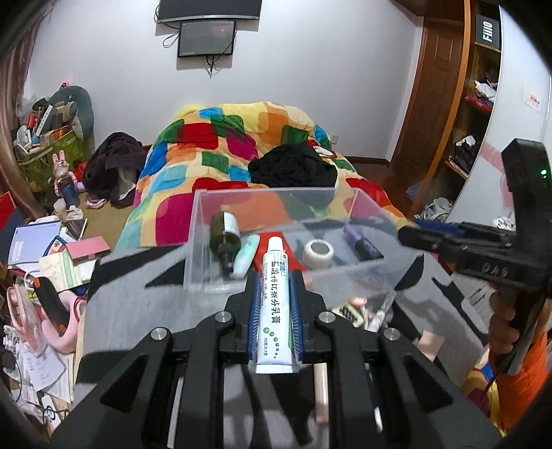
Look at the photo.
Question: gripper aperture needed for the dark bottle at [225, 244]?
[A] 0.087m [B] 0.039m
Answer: B

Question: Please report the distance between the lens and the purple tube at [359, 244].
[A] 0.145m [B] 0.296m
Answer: B

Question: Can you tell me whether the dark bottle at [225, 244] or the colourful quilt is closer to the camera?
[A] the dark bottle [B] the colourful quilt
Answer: A

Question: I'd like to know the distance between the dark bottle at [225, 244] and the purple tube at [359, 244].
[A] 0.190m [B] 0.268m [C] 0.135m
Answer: A

